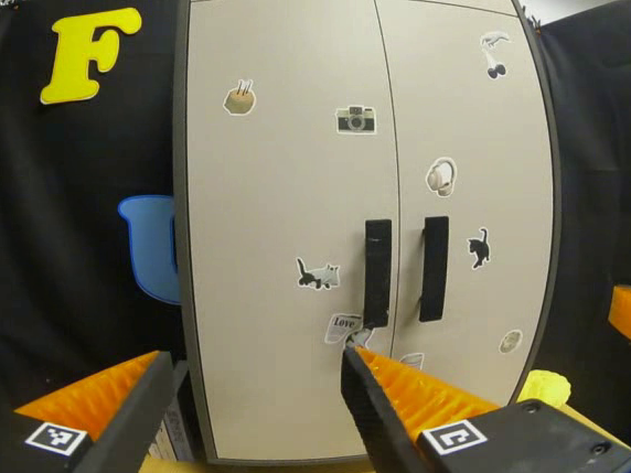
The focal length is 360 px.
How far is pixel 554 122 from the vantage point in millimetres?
419

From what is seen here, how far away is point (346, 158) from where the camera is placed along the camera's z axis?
0.413m

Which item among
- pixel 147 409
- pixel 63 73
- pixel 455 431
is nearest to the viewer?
pixel 455 431

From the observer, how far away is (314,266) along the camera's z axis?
0.432m

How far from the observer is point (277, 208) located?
415mm

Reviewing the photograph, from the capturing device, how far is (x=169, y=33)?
2.330 ft

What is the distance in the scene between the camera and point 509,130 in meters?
0.424

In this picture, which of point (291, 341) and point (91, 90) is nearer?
point (291, 341)

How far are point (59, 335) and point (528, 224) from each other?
112.3cm

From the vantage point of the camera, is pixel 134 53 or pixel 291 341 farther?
pixel 134 53

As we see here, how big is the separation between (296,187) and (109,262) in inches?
25.07

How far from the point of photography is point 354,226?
42.8 cm

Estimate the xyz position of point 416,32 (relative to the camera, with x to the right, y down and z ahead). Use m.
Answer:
(0.153, -0.306, 0.396)

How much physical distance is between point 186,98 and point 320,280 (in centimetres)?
30.5

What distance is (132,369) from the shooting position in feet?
0.407

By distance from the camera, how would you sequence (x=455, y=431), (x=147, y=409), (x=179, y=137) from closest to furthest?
1. (x=455, y=431)
2. (x=147, y=409)
3. (x=179, y=137)

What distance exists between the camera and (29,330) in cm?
73.5

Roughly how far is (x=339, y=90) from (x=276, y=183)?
0.501ft

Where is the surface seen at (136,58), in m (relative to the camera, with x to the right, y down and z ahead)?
(-0.446, -0.508, 0.704)

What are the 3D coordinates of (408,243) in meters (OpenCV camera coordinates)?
(0.117, 0.012, 0.434)

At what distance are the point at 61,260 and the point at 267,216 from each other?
0.683 meters

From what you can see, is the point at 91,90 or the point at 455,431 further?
the point at 91,90

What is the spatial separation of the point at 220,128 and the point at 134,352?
2.584 ft
